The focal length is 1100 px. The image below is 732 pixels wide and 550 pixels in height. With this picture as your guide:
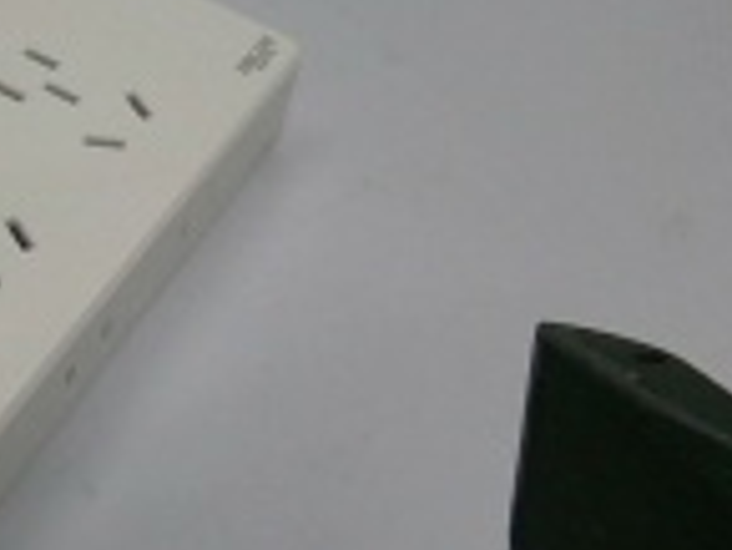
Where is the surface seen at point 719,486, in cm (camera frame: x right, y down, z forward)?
(2.5, 1.6, 8.5)

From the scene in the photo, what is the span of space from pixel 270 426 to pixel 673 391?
12.8 cm

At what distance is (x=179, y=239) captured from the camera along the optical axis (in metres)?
0.219

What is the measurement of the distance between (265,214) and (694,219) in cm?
10.7

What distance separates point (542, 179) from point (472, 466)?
8.7 cm

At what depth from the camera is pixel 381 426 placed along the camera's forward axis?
221mm

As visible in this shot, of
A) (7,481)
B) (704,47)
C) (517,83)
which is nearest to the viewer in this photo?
(7,481)

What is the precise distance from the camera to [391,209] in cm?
26.0

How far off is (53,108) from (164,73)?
2.7 cm

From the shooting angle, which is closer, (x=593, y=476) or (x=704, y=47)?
(x=593, y=476)

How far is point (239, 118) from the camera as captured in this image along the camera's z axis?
0.755 feet

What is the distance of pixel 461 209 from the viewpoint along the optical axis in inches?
10.48

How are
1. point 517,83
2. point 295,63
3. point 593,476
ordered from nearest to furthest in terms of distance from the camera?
point 593,476 → point 295,63 → point 517,83

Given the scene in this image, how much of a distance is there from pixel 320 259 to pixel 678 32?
148mm

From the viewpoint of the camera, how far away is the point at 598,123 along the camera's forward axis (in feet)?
0.986

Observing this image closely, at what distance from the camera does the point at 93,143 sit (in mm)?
214

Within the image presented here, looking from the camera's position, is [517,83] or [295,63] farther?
[517,83]

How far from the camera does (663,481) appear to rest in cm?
9.0

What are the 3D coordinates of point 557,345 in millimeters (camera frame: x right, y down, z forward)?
(17, 7, 103)

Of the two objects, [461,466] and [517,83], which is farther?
[517,83]

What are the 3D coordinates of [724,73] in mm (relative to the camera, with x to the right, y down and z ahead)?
(95, -54, 331)

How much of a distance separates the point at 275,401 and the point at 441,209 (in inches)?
2.77

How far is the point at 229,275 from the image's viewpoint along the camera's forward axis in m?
0.234
